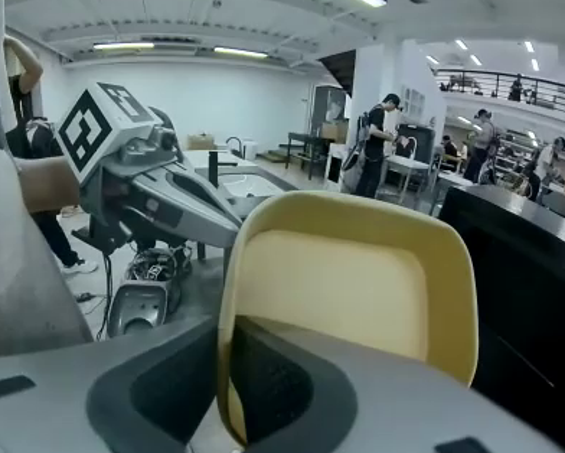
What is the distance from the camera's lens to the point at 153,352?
0.06m

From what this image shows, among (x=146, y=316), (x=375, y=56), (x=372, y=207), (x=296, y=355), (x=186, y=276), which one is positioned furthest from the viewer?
(x=375, y=56)

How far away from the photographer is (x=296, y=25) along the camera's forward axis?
285.3 cm

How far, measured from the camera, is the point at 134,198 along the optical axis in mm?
153

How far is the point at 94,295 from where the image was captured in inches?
43.36

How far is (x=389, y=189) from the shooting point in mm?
3233

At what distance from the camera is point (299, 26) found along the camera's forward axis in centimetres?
290.0

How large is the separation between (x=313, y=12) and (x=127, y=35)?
3006mm

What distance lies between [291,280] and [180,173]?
0.15 m

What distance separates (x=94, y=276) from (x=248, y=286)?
175.3cm

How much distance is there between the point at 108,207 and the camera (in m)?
0.15

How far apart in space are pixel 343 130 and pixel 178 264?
4206mm

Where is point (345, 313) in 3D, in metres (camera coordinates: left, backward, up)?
(-0.045, -0.152, -0.061)

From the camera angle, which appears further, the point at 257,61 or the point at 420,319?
the point at 257,61

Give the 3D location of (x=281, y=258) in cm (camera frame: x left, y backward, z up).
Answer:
(0.0, -14.3, -2.1)

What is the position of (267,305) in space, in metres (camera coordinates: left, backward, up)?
(0.008, -0.135, -0.050)

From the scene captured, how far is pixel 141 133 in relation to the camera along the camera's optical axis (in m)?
0.16

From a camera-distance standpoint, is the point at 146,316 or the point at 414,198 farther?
the point at 414,198

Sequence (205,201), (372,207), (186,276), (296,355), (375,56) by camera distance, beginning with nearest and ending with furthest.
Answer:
(296,355), (372,207), (205,201), (186,276), (375,56)

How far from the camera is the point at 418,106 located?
405.6 centimetres

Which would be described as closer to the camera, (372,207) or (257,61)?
(372,207)

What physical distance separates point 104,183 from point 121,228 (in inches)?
1.95

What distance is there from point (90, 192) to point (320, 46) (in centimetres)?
505.5
